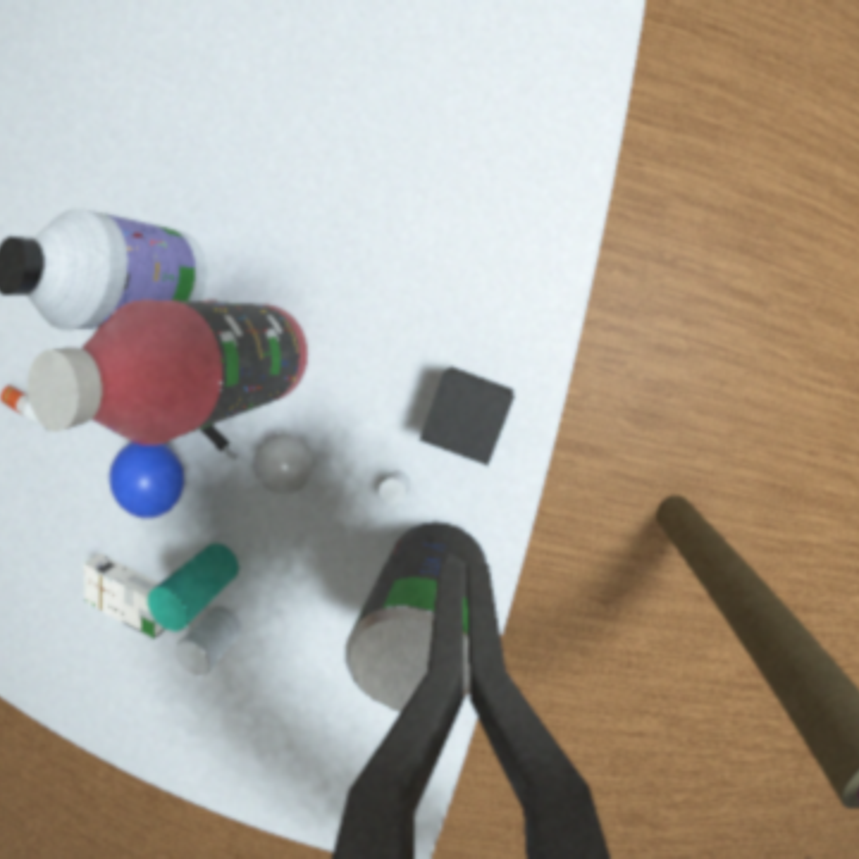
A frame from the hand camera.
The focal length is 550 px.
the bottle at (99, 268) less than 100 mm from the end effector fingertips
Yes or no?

No

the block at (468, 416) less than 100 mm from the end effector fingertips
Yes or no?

No

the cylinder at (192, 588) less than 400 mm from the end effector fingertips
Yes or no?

Yes

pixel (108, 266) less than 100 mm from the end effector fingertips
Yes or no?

No

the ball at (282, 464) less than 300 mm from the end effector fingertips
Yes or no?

Yes

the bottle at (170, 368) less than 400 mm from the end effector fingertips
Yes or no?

Yes

